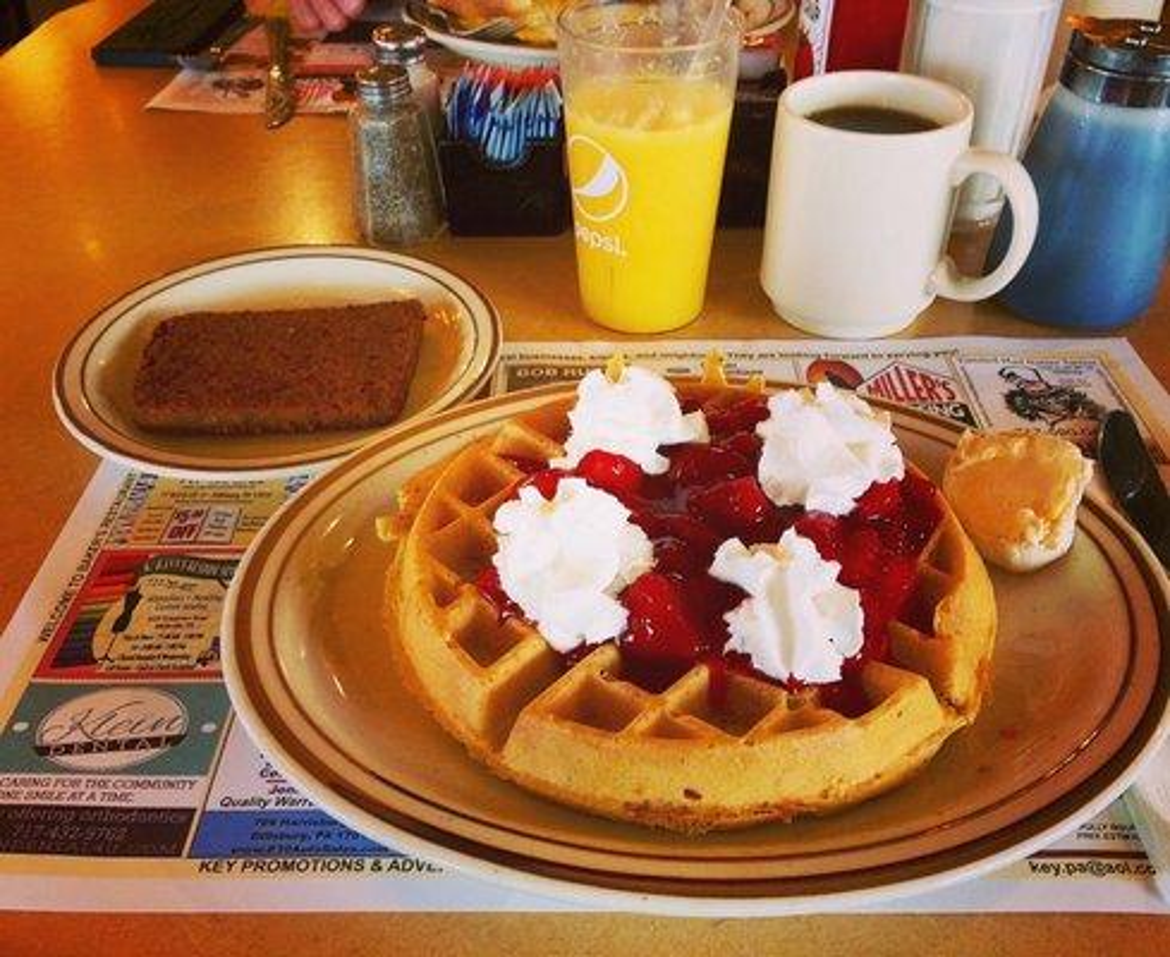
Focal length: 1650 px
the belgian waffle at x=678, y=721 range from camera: 0.460 meters
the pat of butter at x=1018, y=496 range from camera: 0.525 meters
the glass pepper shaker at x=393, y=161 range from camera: 0.713 meters
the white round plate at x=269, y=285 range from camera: 0.685 meters
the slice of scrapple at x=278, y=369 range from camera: 0.624 meters
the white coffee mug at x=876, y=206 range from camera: 0.629 meters
